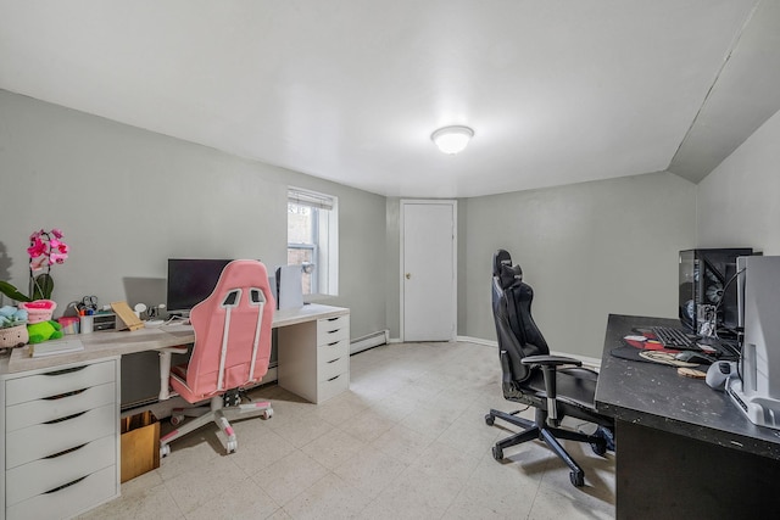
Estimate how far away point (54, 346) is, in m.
1.52
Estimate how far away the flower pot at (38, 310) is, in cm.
163.6
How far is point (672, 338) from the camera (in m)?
1.75
